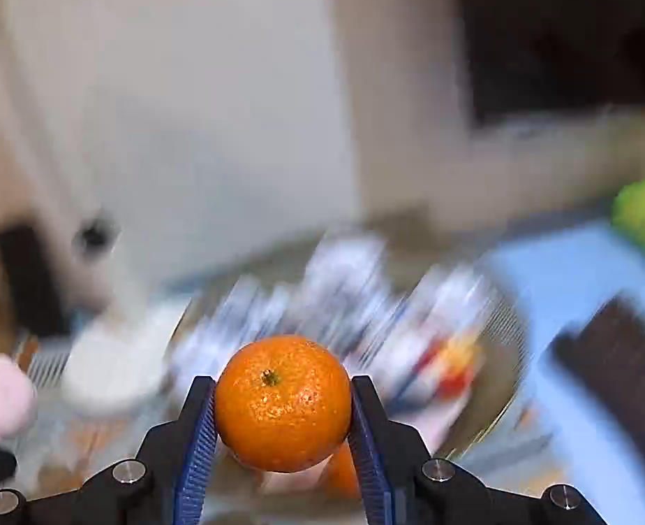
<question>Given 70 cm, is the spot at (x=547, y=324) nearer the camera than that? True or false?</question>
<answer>True.</answer>
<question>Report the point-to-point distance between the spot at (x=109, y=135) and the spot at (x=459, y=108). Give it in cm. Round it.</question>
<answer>38 cm.</answer>
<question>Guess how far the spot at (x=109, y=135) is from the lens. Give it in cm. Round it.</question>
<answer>40 cm.</answer>
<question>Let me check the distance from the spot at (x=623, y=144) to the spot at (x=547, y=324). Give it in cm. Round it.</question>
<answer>34 cm.</answer>
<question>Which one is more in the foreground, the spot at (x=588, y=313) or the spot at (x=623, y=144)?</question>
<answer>The spot at (x=588, y=313).</answer>
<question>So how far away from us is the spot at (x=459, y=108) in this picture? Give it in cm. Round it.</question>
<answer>44 cm.</answer>
